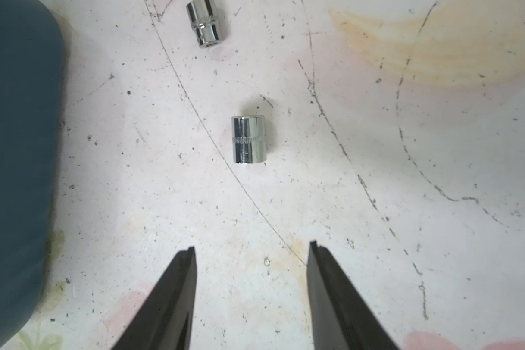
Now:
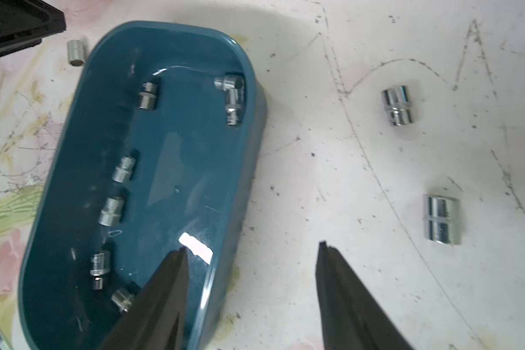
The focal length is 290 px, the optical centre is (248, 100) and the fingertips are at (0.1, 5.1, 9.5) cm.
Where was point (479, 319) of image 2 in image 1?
[289, 228]
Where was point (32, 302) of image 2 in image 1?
out of view
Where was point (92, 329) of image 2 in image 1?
out of view
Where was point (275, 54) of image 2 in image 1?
out of view
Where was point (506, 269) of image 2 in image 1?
[310, 176]
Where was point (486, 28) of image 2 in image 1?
out of view
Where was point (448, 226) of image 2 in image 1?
[252, 145]
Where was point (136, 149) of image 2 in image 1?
out of view
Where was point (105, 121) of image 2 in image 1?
out of view
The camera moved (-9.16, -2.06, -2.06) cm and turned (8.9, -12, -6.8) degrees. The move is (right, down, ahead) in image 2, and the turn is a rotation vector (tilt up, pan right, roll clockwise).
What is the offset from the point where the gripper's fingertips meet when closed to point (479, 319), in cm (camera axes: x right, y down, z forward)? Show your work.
In image 1: (289, 228)
Lens distortion: small
Corrected for the turn = (289, 228) rotated by (-8.9, 12, 6.8) degrees = (340, 303)
Disparity in x = 340 - 479 = -139 px
Pixels from centre = 340 - 248 = 92 px
Depth = (focal length × move right - pixels from centre × move ahead) / disparity = (290 × (-9.16) - 92 × (-2.06)) / (-139) = (-2656.4 - (-189.52)) / (-139) = -2466.88 / (-139) = 17.7 cm
Right of the camera ≈ 14.2 cm
Down from the camera ≈ 12.5 cm
Offset = (right, down, depth) - fingertips = (14.2, 12.5, 17.7) - (0.1, 5.1, 9.5) = (14.1, 7.4, 8.2) cm
Would the fingertips close on that exact spot? no
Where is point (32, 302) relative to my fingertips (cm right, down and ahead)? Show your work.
In image 1: out of view, so can't triangulate
Depth by eye ≈ 23.1 cm
Right of the camera ≈ -17.2 cm
Down from the camera ≈ 15.1 cm
Offset = (right, down, depth) - fingertips = (-17.2, 15.1, 23.1) - (0.1, 5.1, 9.5) = (-17.3, 10.0, 13.6) cm
Would the fingertips close on that exact spot? no
